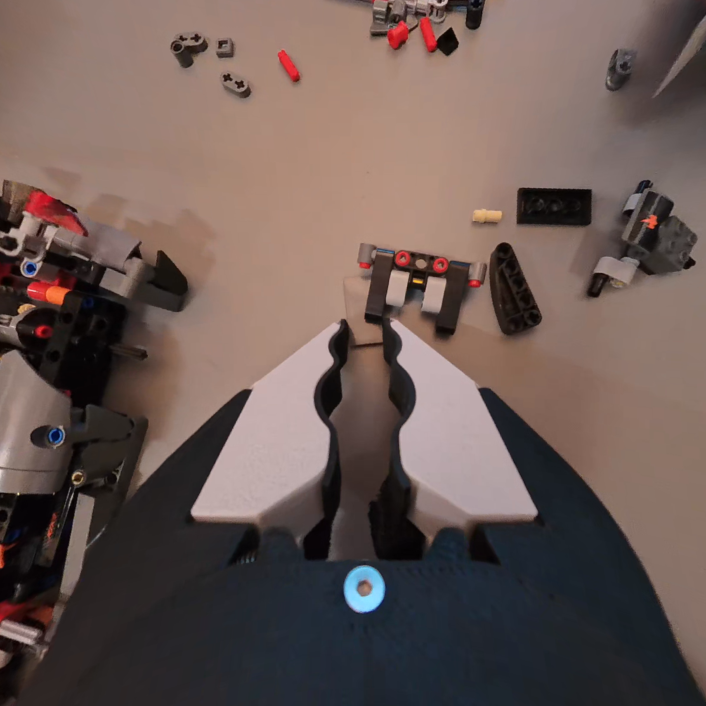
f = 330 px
How far is the spot at (343,481) from the table located at (314,167)?
[1] 6 inches [2] 3 inches
Answer: 1
Compute the depth of the small black sub-assy located at (419,285) in camera coordinates.
[1] 6 inches [2] 4 inches
Answer: 1
Looking at this photo, what's the depth of the table located at (314,167)?
[1] 7 inches [2] 10 inches [3] 4 inches
Answer: 1
Find the depth of the spot at (591,472).
[1] 3 inches [2] 5 inches [3] 9 inches
Answer: 2
Given 8.6 inches, is the spot at (137,408) nearer the camera than that?
[1] Yes [2] No
Answer: 1
